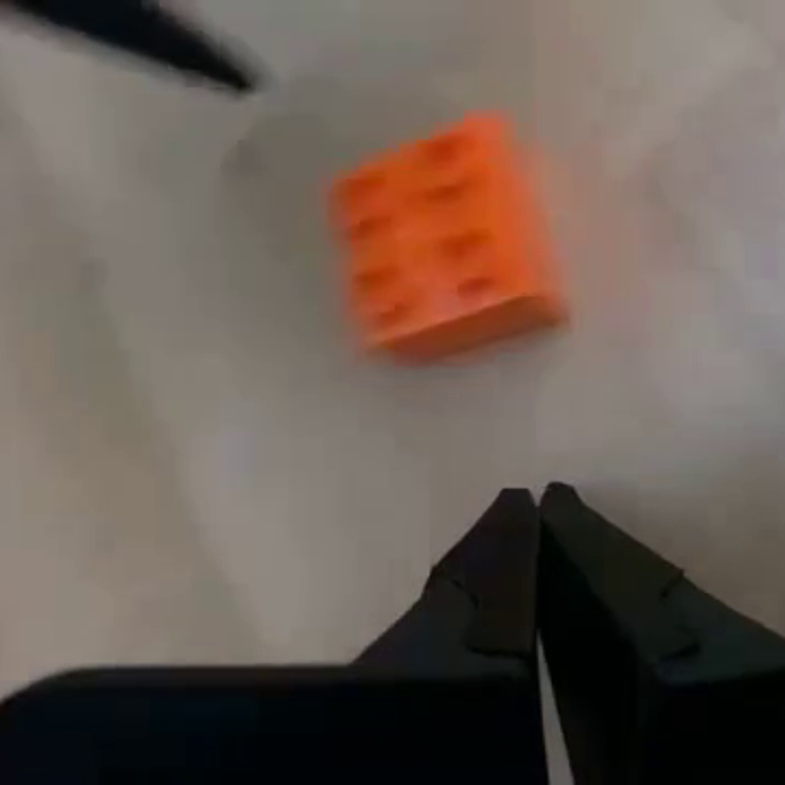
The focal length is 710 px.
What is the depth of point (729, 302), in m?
0.111
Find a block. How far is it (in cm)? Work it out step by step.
Location: (445, 232)
Edges: (411, 143), (472, 348)
Span in pixels = sqrt((472 - 411)**2 + (348 - 143)**2) = 214 px
Real span ~ 3.6 cm
Distance = focal length * real span / span in pixels = 710 * 3.6 / 214 = 11.9 cm
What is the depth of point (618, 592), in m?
0.072
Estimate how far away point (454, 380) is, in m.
0.129
